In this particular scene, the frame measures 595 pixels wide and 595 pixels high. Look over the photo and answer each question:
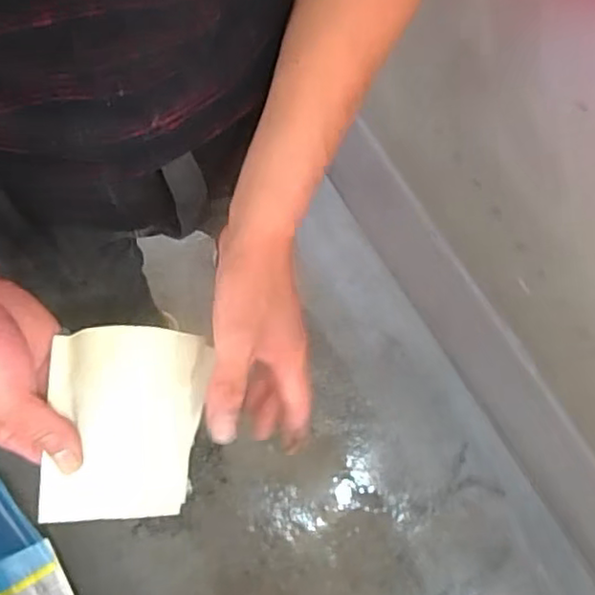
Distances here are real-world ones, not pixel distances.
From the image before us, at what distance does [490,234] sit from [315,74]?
1.984 feet

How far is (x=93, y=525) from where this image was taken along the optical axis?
137.6cm

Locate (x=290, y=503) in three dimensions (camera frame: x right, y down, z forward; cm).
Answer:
(-1.7, 46.3, 143.9)

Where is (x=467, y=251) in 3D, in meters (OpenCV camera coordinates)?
(0.278, -0.076, 1.049)

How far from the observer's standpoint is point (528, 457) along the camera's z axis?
4.221 ft

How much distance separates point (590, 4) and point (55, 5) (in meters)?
0.476

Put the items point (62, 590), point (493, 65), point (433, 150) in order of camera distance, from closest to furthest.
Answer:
1. point (493, 65)
2. point (433, 150)
3. point (62, 590)

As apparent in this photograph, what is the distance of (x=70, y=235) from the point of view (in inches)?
24.77

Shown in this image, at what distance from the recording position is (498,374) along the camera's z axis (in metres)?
1.169

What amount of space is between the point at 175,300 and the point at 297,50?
3.729 ft

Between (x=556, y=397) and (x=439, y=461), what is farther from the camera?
(x=439, y=461)

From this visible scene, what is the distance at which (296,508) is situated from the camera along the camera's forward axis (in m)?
1.434

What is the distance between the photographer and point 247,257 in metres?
0.412

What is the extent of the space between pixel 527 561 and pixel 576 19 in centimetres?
119.8

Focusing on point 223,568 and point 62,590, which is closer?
point 62,590

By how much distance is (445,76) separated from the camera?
822 mm

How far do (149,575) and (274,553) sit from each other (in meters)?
0.273

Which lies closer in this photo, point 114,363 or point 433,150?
point 114,363

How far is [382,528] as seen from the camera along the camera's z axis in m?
1.401

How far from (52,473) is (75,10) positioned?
27.8cm

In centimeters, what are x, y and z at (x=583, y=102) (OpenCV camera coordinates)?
(28.0, -19.0, 62.7)

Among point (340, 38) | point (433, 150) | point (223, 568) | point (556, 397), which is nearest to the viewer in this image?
point (340, 38)

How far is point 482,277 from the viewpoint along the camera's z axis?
1.061 meters
